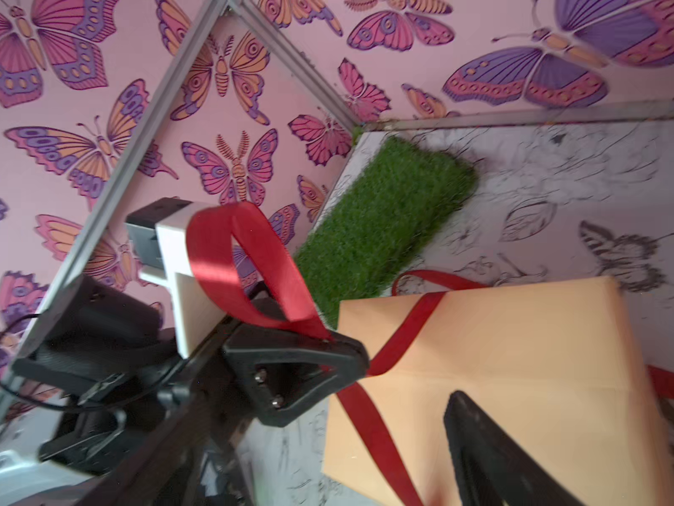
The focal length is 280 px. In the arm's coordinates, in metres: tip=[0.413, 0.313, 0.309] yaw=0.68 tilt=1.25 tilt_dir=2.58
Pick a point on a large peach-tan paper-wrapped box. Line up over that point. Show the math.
Large peach-tan paper-wrapped box: pixel (538, 350)
Where the gripper would land: (551, 457)
Offset right in the image ≈ 0.043 m, after correcting for the viewing angle (in raw pixels, the point is left of the landing spot)
Offset up in the image ≈ 0.049 m
Image right, in the arm's axes = (cos(yaw), sin(yaw)) = (cos(0.68), sin(0.68)) = (0.778, 0.629)
Image up, in the arm's axes = (-sin(yaw), cos(yaw)) = (-0.629, 0.778)
Move = offset right · image right + offset up · image up = 0.043 · (0.778, 0.629) + 0.049 · (-0.629, 0.778) = (0.003, 0.065) m
New position = tip + move = (0.413, 0.313) + (0.003, 0.065) = (0.416, 0.378) m
Distance to move = √(0.003² + 0.065²) = 0.065 m
Lined up before moving (within 0.02 m)? 0.065 ≥ 0.02, so no
